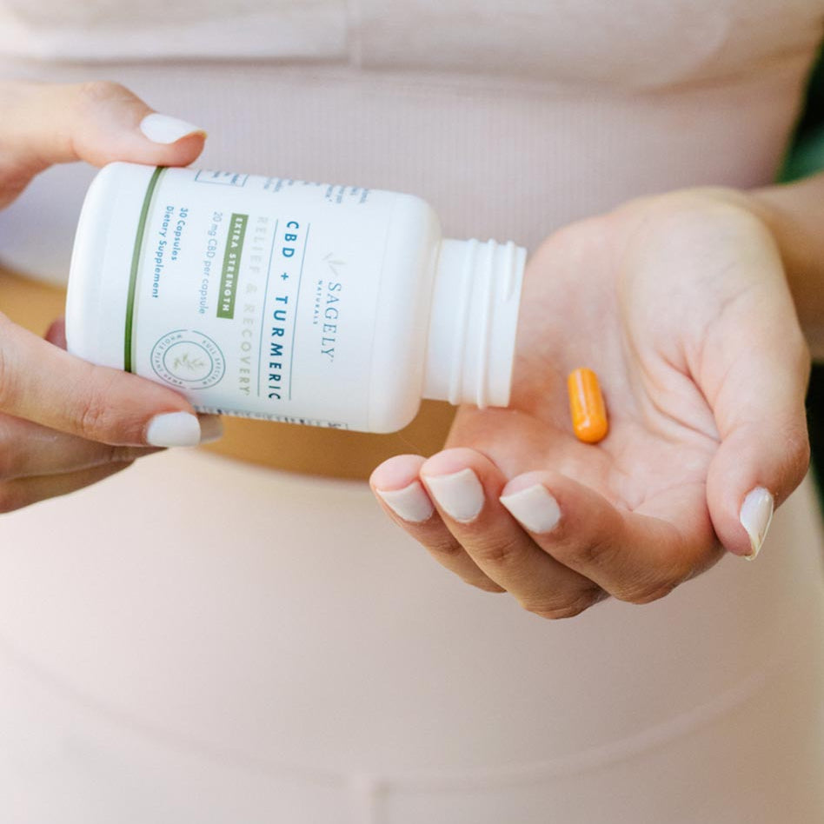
Let me know whether the orange capsule is farther from the camera than 30in.
No.
Let me know whether the white supplement bottle at (x=289, y=298) is farther from the camera than 21in.
No.
Let me know whether pixel (x=674, y=221) is farther from the camera than 30in.
No.
Let me know whether pixel (x=36, y=194) is farther from the camera than 37in.
No.
Let me know whether pixel (x=662, y=393) is farther from the camera than 20in.
No.
